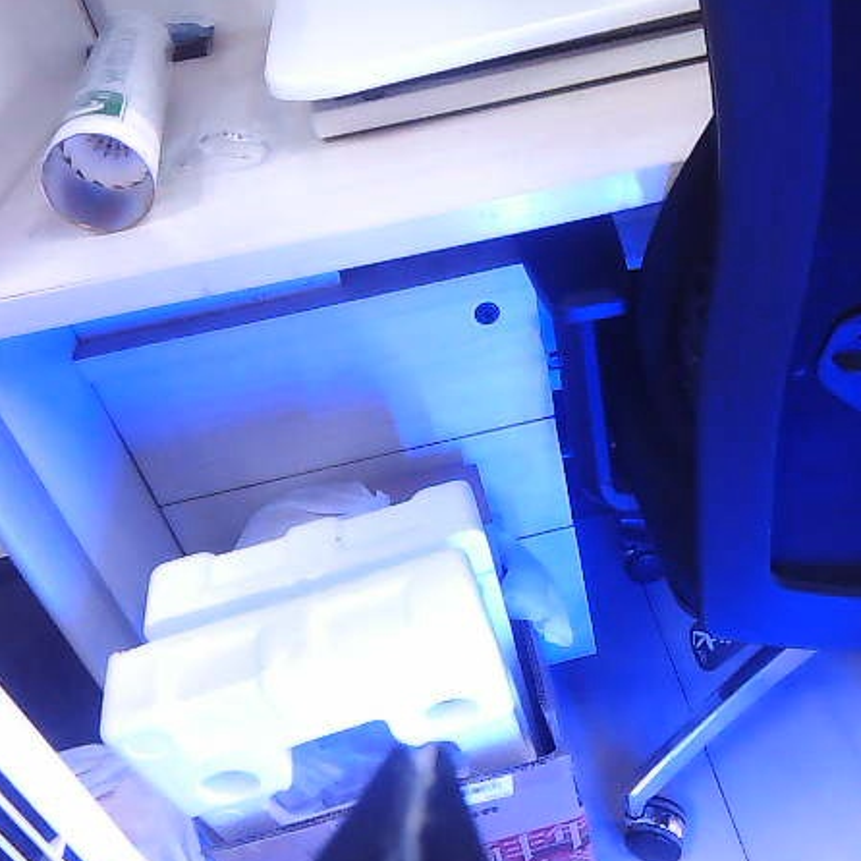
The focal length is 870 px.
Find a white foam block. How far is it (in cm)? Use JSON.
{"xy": [327, 661], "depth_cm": 57.9}
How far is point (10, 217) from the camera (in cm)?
61.3
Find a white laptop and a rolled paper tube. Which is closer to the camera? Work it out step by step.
White laptop: pixel (454, 14), depth: about 69.4 cm
Rolled paper tube: pixel (112, 120), depth: about 55.6 cm
Comparison: 55.6 < 69.4
Answer: rolled paper tube
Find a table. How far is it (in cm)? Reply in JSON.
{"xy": [356, 197], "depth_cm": 57.0}
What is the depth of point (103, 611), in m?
0.654
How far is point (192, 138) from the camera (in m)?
0.700
